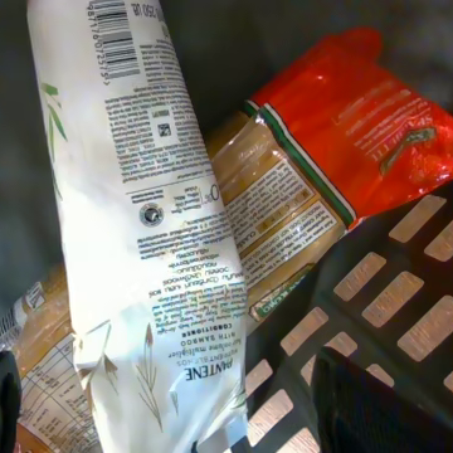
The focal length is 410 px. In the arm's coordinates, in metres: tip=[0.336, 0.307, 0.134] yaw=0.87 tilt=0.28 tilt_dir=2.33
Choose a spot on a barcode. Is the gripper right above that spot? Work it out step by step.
Barcode: pixel (112, 27)
Going straight down, the gripper lands at: (161, 295)
Error right in the image ≈ -0.016 m
Error up in the image ≈ 0.091 m
Image right, in the arm's axes = (cos(yaw), sin(yaw)) = (cos(0.87), sin(0.87)) = (0.645, 0.764)
Image up, in the arm's axes = (-sin(yaw), cos(yaw)) = (-0.764, 0.645)
Move = error right * image right + error up * image up = -0.016 * (0.645, 0.764) + 0.091 * (-0.764, 0.645) = (-0.080, 0.046) m
New position = tip + move = (0.336, 0.307) + (-0.080, 0.046) = (0.256, 0.353) m
Length of the move = sqrt((-0.080)^2 + 0.046^2) = 0.092 m
Lined up (within 0.02 m)? 0.092 >= 0.02, so no
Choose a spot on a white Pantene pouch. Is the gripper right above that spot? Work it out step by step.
White Pantene pouch: pixel (155, 274)
Going straight down, the gripper lands at: (161, 295)
Error right in the image ≈ -0.002 m
Error up in the image ≈ 0.007 m
Image right, in the arm's axes = (cos(yaw), sin(yaw)) = (cos(0.87), sin(0.87)) = (0.645, 0.764)
Image up, in the arm's axes = (-sin(yaw), cos(yaw)) = (-0.764, 0.645)
Move = error right * image right + error up * image up = -0.002 * (0.645, 0.764) + 0.007 * (-0.764, 0.645) = (-0.007, 0.003) m
New position = tip + move = (0.336, 0.307) + (-0.007, 0.003) = (0.329, 0.310) m
Length of the move = sqrt((-0.007)^2 + 0.003^2) = 0.008 m
Lined up (within 0.02 m)? 0.008 < 0.02, so yes
